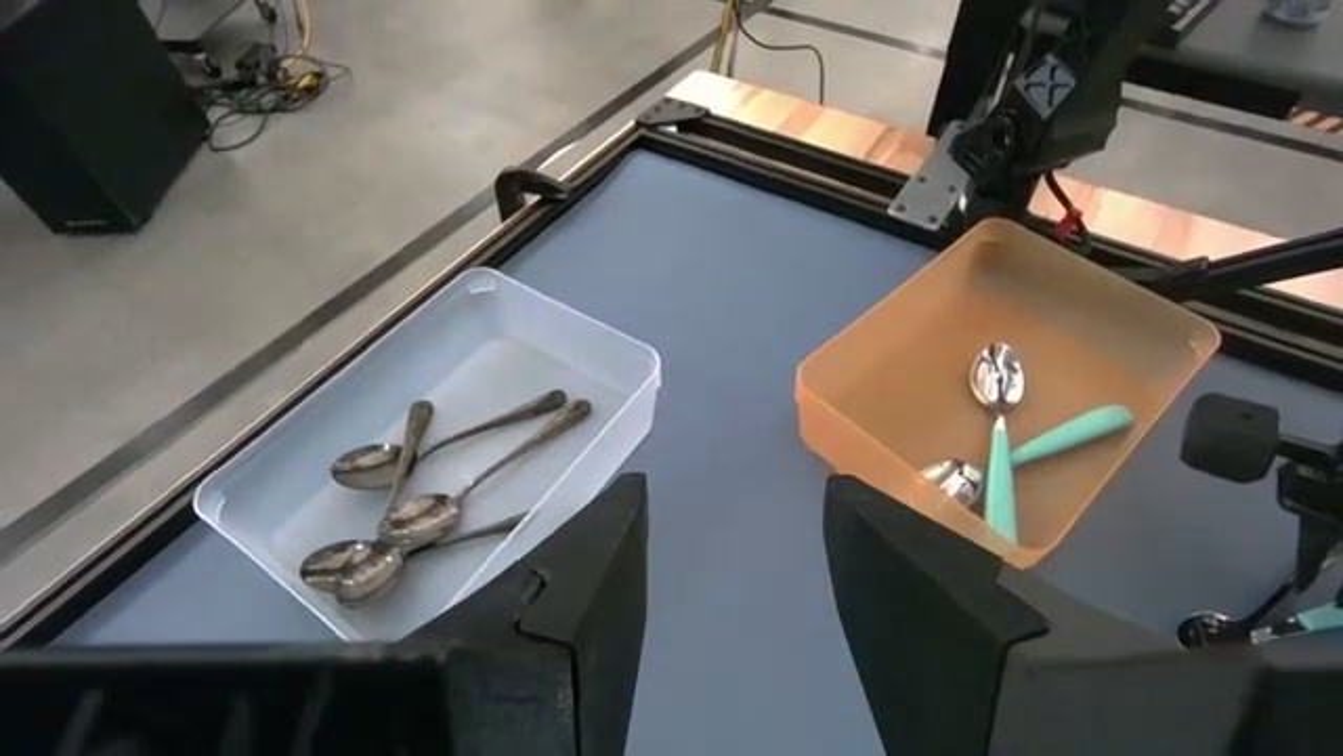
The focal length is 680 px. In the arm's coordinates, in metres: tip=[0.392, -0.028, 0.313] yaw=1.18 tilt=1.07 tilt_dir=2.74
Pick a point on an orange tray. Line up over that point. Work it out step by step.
Orange tray: pixel (882, 379)
Going straight down, the gripper lands: below the picture
Error right in the picture ≈ 0.151 m
Error up in the picture ≈ 0.294 m
Picture right, in the arm's axes = (cos(yaw), sin(yaw)) = (cos(1.18), sin(1.18)) = (0.381, 0.925)
Picture up, in the arm's axes = (-sin(yaw), cos(yaw)) = (-0.925, 0.381)
Move = error right · picture right + error up · picture up = 0.151 · (0.381, 0.925) + 0.294 · (-0.925, 0.381) = (-0.214, 0.252) m
Goal = tip + move = (0.392, -0.028) + (-0.214, 0.252) = (0.178, 0.224) m
Length of the move = √((-0.214)² + 0.252²) = 0.331 m
Lined up to begin with (within 0.02 m)? 0.331 ≥ 0.02, so no
